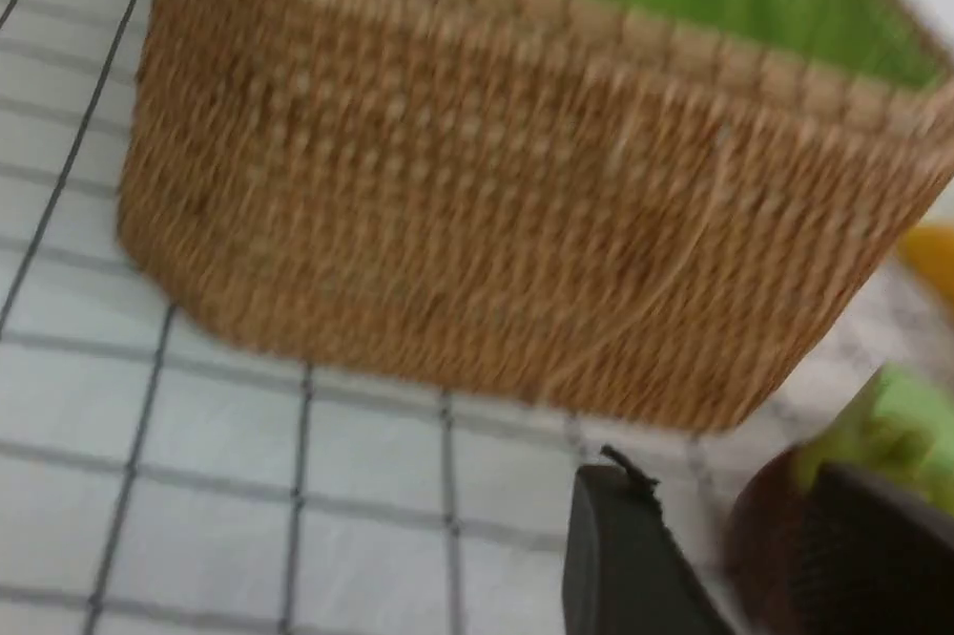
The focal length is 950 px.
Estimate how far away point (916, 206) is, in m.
0.284
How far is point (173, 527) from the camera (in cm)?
25.1
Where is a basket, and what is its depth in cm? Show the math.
Location: (517, 197)
Opposite edges: (137, 87), (935, 198)
Size in pixels = sqrt((935 - 137)^2 + (198 - 87)^2) = 806 px
Real size ≈ 24.4 cm
Depth = focal length * real size / size in pixels = 950 * 24.4 / 806 = 28.8 cm
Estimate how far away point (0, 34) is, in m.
0.399
